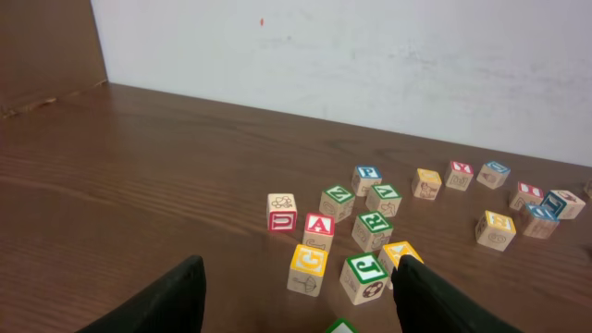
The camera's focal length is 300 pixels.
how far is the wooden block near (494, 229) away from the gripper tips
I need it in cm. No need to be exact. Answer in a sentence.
The gap between the jaw tips and the wooden block near (494, 229) is about 33cm.
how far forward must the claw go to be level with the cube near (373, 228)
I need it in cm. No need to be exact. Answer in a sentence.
Measured along the approach axis, the fingertips are short of the cube near (373, 228) by 18cm.
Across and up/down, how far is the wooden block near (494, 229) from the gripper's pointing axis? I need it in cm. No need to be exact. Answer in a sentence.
In gripper coordinates, pointing the fingers straight at the wooden block near (494, 229) calls for a shift of 22cm to the right and 14cm down.
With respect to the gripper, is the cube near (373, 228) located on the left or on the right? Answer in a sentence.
Relative to my fingers, the cube near (373, 228) is on my right.
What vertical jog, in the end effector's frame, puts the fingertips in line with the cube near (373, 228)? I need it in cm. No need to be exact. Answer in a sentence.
In the tool frame, the vertical correction needed to align with the cube near (373, 228) is 12cm down.
